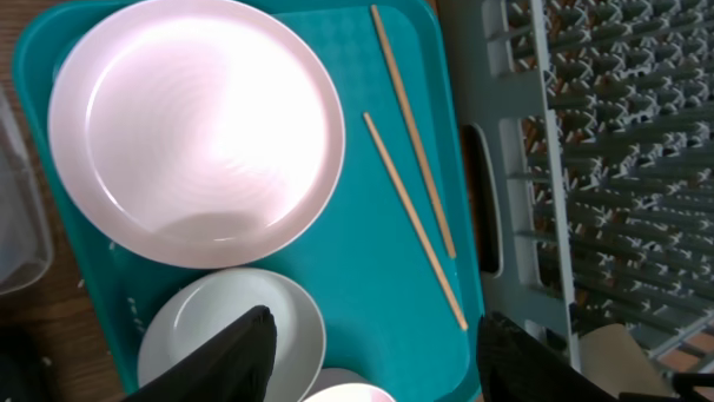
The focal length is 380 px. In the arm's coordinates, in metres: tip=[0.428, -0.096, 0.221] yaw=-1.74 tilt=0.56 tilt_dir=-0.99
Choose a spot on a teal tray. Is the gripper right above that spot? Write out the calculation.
Teal tray: at (357, 261)
Going straight down, the gripper lands at: (257, 211)
Error right in the image ≈ 0.084 m
Error up in the image ≈ -0.048 m
Image right, in the arm's axes = (cos(yaw), sin(yaw)) = (cos(-1.74), sin(-1.74)) = (-0.168, -0.986)
Image up, in the arm's axes = (-sin(yaw), cos(yaw)) = (0.986, -0.168)
Move = error right × image right + error up × image up = 0.084 × (-0.168, -0.986) + (-0.048) × (0.986, -0.168) = (-0.061, -0.075) m
Target = tip + move = (0.428, -0.096) + (-0.061, -0.075) = (0.367, -0.171) m
Distance to move = √((-0.061)² + (-0.075)²) = 0.097 m
Lined up (within 0.02 m)? 0.097 ≥ 0.02, so no
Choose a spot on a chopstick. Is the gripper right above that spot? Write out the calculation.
Chopstick: at (409, 119)
Going straight down, the gripper lands at: (257, 211)
Error right in the image ≈ 0.132 m
Error up in the image ≈ 0.076 m
Image right, in the arm's axes = (cos(yaw), sin(yaw)) = (cos(-1.74), sin(-1.74)) = (-0.168, -0.986)
Image up, in the arm's axes = (-sin(yaw), cos(yaw)) = (0.986, -0.168)
Move = error right × image right + error up × image up = 0.132 × (-0.168, -0.986) + 0.076 × (0.986, -0.168) = (0.053, -0.143) m
Target = tip + move = (0.428, -0.096) + (0.053, -0.143) = (0.481, -0.239) m
Distance to move = √(0.053² + (-0.143)²) = 0.153 m
Lined up (within 0.02 m)? 0.153 ≥ 0.02, so no
